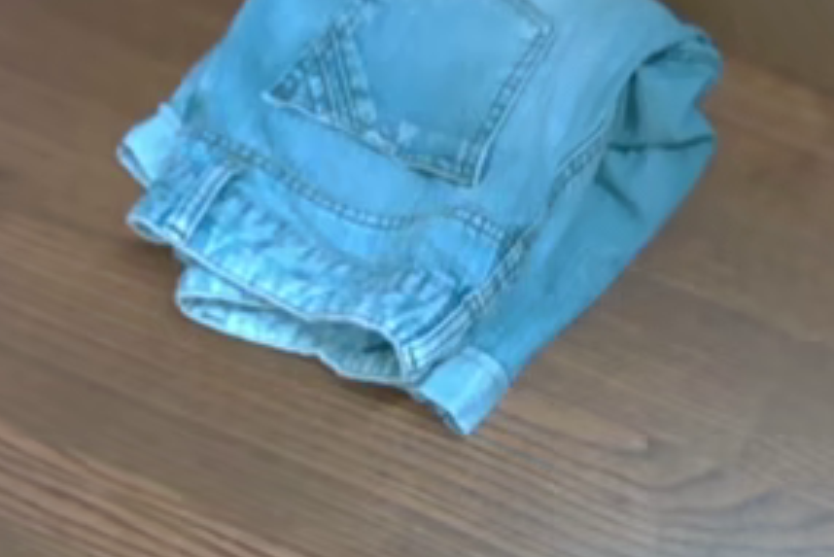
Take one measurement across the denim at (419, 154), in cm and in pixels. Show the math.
Real span ≈ 23.9 cm
Endpoints: (240, 13), (597, 295)
Span in pixels = √((597 - 240)² + (295 - 13)²) = 455 px
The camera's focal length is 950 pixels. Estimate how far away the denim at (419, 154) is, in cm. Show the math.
Depth = focal length × real span / span in pixels = 950 × 23.9 / 455 = 49.9 cm
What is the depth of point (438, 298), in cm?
42.4
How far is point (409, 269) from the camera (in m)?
0.432
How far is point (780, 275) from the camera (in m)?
0.528
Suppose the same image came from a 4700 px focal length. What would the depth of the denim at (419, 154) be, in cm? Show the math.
Depth = focal length × real span / span in pixels = 4700 × 23.9 / 455 = 246.9 cm
